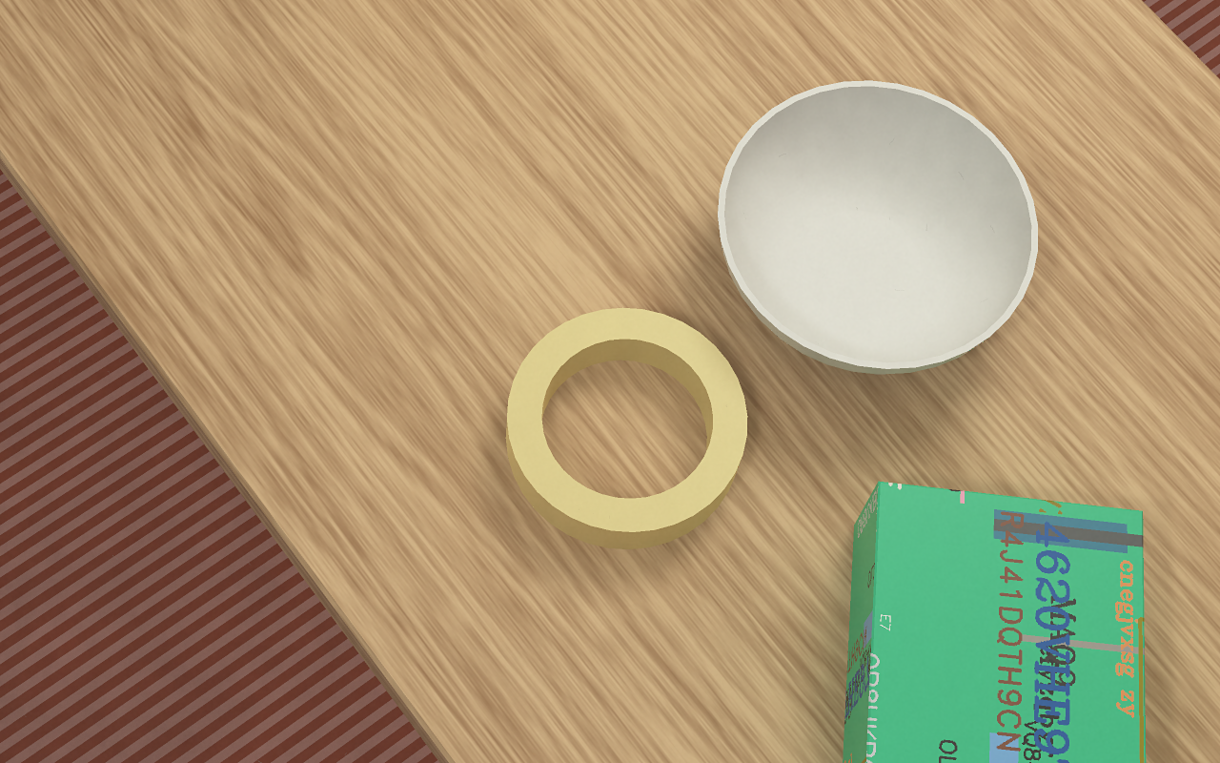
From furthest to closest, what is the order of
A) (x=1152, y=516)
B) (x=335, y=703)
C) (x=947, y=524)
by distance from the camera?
(x=335, y=703), (x=1152, y=516), (x=947, y=524)

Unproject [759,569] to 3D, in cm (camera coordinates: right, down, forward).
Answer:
(6.6, 8.3, 88.7)

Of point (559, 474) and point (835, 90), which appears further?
point (835, 90)

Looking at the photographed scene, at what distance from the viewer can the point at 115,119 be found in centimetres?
95.3

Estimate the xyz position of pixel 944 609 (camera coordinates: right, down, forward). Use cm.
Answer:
(13.7, 9.4, 82.4)

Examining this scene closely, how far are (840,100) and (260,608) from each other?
723 mm

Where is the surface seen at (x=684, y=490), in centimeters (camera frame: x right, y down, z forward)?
(3.3, 4.8, 87.4)

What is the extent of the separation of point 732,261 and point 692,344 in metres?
0.042

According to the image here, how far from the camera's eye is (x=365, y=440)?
898mm

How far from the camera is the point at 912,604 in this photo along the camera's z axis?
82.4cm

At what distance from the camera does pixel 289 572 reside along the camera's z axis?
1.496 metres

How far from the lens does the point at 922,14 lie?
1.007 meters

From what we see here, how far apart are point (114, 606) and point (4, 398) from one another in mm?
191

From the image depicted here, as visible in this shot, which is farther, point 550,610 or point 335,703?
point 335,703

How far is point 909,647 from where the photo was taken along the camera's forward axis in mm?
817

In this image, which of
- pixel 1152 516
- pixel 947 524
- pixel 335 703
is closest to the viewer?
pixel 947 524

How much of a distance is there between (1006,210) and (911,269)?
0.170ft

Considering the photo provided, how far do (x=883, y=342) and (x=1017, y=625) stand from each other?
162 millimetres

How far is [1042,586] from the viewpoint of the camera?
831 millimetres

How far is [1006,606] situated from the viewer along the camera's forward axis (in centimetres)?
82.6

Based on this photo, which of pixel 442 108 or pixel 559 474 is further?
pixel 442 108

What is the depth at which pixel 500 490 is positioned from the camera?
0.893 metres

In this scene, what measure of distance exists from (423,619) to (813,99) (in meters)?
0.299
